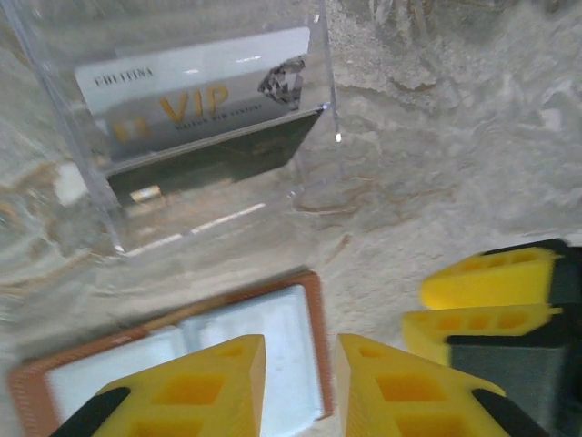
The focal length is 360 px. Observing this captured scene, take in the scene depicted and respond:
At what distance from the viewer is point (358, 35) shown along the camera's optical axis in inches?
8.35

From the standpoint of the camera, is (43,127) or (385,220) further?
(385,220)

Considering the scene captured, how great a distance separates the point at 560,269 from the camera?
152 mm

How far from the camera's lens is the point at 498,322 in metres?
0.13

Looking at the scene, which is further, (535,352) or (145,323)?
(145,323)

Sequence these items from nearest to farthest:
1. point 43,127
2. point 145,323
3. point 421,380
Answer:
1. point 421,380
2. point 43,127
3. point 145,323

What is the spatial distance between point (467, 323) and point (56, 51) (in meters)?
0.20

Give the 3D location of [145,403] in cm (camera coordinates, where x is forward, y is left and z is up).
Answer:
(5.9, 2.5, -3.1)

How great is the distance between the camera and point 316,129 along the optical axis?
21.0cm

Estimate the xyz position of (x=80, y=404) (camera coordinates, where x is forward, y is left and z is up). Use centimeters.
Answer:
(16.6, 10.1, -8.7)

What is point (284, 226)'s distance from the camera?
0.691 ft

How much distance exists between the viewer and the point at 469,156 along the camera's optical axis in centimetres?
27.1

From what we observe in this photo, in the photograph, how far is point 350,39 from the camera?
21.0 cm

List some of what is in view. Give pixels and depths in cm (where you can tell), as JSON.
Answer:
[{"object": "card holder", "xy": [182, 350]}, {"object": "clear plastic box", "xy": [309, 174]}, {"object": "black card", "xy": [218, 160], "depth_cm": 14.9}, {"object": "whitish VIP card", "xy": [200, 96], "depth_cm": 13.7}]

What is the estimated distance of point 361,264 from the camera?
241 mm

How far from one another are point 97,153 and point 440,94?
0.22 m

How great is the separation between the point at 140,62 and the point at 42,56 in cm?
6.7

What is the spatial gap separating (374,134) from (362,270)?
0.297ft
